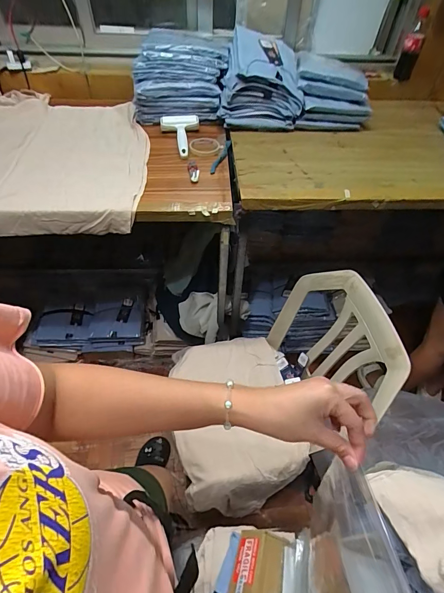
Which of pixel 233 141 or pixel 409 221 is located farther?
pixel 409 221

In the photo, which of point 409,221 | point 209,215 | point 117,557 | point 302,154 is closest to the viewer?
point 117,557

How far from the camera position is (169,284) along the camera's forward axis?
137.0 cm

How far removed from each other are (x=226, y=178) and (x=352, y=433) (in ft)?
2.433

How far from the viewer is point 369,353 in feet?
2.493

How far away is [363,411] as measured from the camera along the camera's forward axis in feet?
1.130

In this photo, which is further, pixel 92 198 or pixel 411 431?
pixel 411 431

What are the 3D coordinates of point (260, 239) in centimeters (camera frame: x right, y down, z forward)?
(16.0, -23.7, 141.5)

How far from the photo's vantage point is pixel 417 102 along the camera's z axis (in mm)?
1271

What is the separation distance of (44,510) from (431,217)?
1517 mm

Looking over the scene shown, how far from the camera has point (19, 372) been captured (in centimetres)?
28.6

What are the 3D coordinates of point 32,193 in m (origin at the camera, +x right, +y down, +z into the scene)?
(-0.473, -0.256, 0.847)

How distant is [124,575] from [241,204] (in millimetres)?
731

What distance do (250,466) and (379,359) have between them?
424 millimetres

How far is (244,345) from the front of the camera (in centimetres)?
112.6

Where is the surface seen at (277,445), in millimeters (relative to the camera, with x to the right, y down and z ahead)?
(145, 390, 889)

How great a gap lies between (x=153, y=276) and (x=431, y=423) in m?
1.206

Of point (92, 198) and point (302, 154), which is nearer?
point (92, 198)

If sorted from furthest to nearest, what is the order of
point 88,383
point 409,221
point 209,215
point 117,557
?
point 409,221 > point 209,215 > point 88,383 > point 117,557

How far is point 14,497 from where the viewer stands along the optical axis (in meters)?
0.176

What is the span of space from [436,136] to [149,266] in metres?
1.152

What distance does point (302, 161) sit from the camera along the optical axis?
0.959m

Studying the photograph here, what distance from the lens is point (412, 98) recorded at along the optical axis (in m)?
1.299
